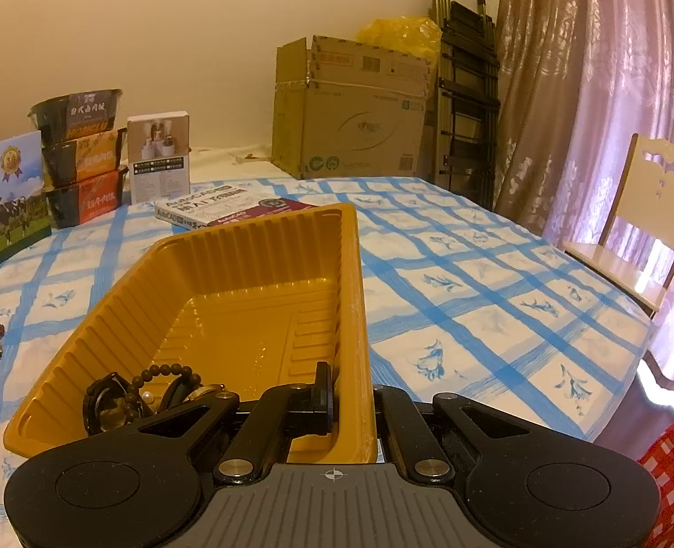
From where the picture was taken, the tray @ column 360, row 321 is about 5.4in away.
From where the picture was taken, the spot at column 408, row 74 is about 32.6in away.
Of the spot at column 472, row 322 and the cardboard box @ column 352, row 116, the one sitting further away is the cardboard box @ column 352, row 116.
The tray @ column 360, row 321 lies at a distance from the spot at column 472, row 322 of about 10.1in.
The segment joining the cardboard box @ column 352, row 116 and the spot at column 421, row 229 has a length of 16.9in.
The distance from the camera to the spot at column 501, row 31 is 52.7in.
